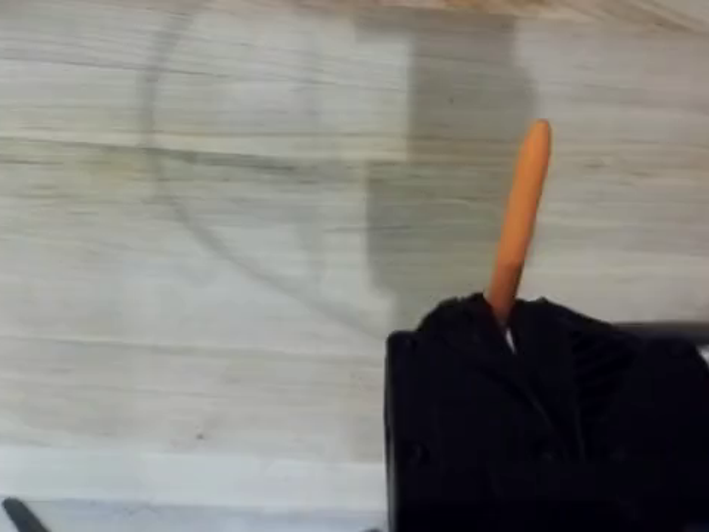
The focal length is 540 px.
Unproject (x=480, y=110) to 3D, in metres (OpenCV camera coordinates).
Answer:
(0.078, -0.095, 0.328)

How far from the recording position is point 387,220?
352 mm

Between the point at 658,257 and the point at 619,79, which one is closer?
the point at 619,79

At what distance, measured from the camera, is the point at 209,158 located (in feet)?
1.122

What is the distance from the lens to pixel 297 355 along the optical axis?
385 millimetres

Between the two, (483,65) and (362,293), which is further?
(362,293)

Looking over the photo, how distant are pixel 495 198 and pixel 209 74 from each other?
0.631ft

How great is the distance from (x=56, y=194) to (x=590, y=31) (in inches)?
13.50

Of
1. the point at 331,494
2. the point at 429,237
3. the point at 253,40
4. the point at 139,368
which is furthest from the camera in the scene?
the point at 331,494

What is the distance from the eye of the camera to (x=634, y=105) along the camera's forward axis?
0.324m

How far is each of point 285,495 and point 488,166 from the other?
292 mm

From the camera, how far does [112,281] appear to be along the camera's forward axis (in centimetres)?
37.0

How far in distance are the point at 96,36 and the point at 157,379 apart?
0.744 ft

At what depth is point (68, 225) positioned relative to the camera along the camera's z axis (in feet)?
1.176

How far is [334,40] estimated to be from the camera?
1.042ft

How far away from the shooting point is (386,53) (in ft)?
1.047

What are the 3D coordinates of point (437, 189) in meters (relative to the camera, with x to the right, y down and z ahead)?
(0.054, -0.049, 0.344)
